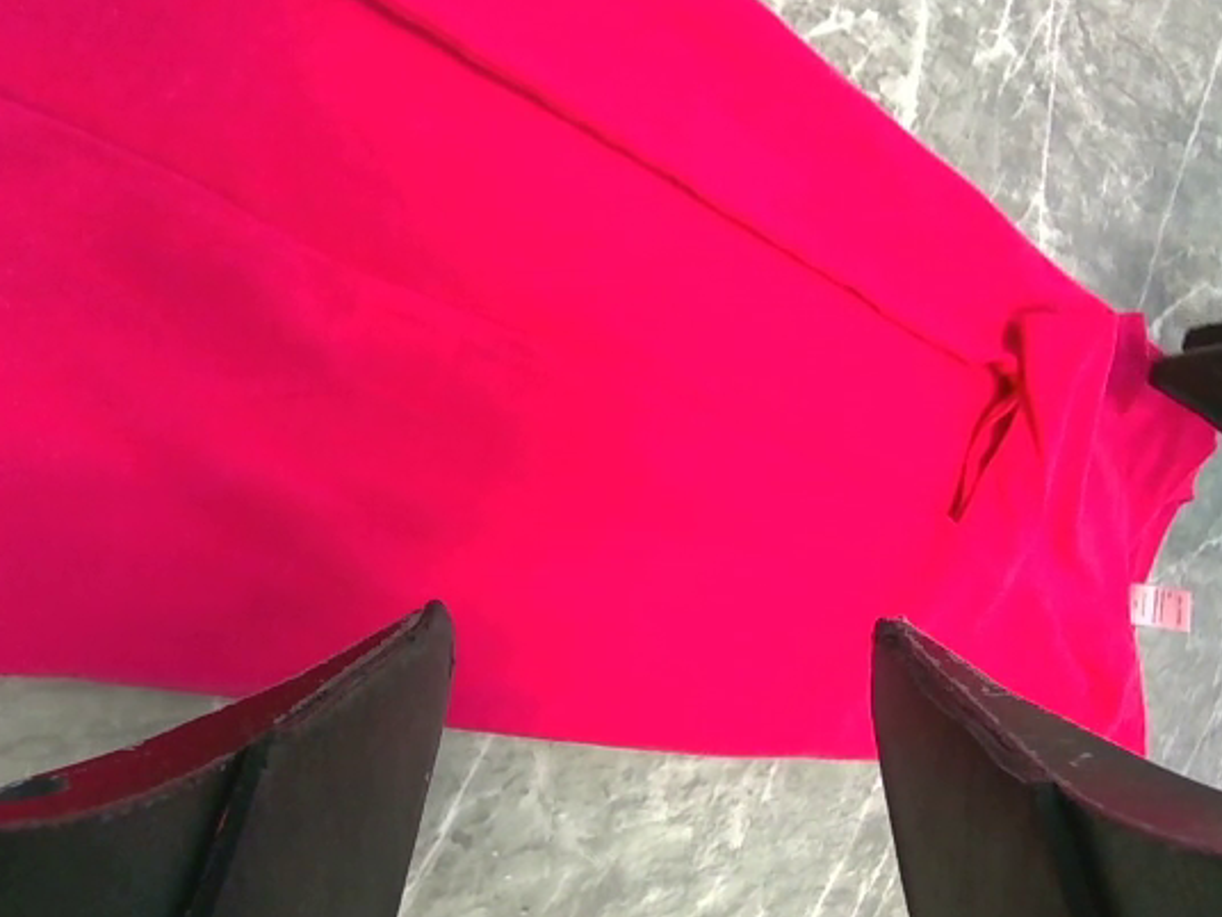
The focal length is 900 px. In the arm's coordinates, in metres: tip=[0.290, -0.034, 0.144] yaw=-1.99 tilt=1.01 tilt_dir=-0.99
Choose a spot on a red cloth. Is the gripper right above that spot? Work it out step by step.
Red cloth: at (539, 304)
Where the gripper would land: (373, 556)
Gap right in the image ≈ 0.051 m
Gap up in the image ≈ 0.074 m
Image right, in the arm's axes = (cos(yaw), sin(yaw)) = (cos(-1.99), sin(-1.99)) = (-0.407, -0.913)
Image up, in the arm's axes = (-sin(yaw), cos(yaw)) = (0.913, -0.407)
Move = gap right × image right + gap up × image up = 0.051 × (-0.407, -0.913) + 0.074 × (0.913, -0.407) = (0.047, -0.077) m
New position = tip + move = (0.290, -0.034) + (0.047, -0.077) = (0.337, -0.111) m
Length of the move = √(0.047² + (-0.077)²) = 0.090 m
Lined up (within 0.02 m)? 0.090 ≥ 0.02, so no
